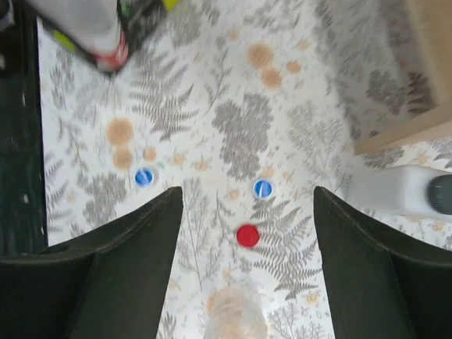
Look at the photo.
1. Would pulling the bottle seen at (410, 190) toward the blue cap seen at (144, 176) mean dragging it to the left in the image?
yes
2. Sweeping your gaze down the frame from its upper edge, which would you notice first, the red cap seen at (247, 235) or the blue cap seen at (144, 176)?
the blue cap
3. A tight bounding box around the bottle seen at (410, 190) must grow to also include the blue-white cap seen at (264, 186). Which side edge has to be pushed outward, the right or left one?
left
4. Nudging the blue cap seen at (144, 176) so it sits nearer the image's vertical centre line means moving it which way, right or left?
right
